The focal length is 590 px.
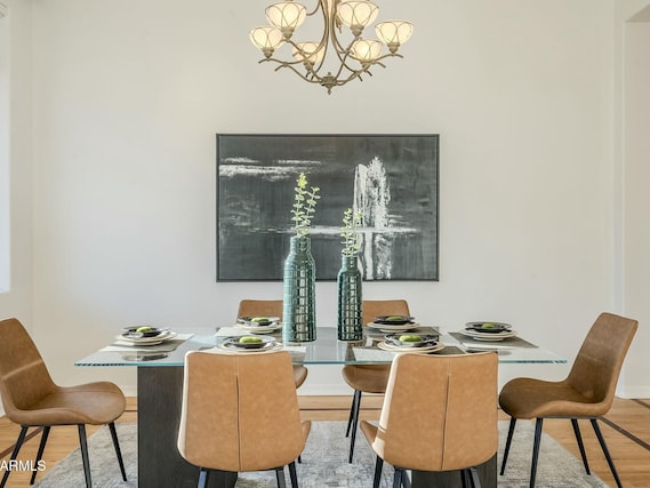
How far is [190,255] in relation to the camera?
441cm

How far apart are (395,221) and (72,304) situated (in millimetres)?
2483

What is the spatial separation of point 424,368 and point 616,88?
3.48m

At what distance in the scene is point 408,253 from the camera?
4398 mm

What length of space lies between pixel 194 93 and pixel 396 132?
5.04ft

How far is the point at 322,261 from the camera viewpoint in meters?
4.39

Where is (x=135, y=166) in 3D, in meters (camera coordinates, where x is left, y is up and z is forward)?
(1.41, 0.58, 4.38)

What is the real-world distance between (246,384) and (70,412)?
990 mm

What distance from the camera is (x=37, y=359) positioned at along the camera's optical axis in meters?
2.86

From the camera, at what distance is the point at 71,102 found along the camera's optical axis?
437 cm

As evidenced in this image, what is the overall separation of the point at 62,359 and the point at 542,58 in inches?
167

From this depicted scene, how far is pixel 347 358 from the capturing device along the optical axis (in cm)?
228

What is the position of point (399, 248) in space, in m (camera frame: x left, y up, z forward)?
(-0.56, -0.03, 4.39)

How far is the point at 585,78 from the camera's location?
14.6 ft

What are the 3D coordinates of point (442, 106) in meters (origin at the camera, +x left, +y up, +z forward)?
(-0.89, 1.03, 4.42)

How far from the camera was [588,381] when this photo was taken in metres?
2.83

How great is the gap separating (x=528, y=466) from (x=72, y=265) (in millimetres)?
3366

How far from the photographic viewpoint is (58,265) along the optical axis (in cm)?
437
